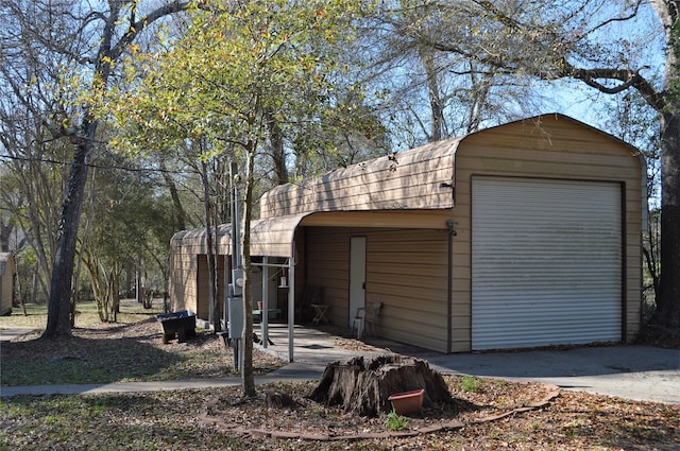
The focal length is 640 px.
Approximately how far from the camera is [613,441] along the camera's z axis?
224 inches

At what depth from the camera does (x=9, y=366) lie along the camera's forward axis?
11164 millimetres

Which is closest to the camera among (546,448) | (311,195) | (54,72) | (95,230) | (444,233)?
(546,448)

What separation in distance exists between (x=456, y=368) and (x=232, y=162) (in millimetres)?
4437

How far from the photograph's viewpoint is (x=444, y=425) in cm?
616

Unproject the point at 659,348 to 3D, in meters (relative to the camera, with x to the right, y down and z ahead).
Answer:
(5.69, 2.19, 11.38)

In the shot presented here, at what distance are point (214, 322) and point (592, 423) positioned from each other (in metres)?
9.53

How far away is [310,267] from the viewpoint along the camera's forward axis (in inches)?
675

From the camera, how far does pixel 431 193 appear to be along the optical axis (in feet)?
36.4

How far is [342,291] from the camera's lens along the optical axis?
15.2 meters

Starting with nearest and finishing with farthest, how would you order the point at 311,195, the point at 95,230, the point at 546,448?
1. the point at 546,448
2. the point at 311,195
3. the point at 95,230

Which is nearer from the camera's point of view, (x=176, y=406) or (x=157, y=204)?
(x=176, y=406)

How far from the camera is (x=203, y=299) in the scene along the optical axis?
56.1 ft

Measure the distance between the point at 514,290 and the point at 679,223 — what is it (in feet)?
12.8

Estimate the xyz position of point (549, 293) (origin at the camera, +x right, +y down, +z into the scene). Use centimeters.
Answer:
(378, 122, 1149)

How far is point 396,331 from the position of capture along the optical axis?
12.5 metres

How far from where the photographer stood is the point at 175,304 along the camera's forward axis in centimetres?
1998

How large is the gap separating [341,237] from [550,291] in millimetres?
5419

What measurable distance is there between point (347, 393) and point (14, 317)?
21.0 metres

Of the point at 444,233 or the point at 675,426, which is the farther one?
the point at 444,233

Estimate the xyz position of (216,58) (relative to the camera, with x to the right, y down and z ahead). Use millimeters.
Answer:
(-1305, -1759, 6734)

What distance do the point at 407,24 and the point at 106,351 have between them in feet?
28.4

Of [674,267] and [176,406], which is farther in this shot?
[674,267]
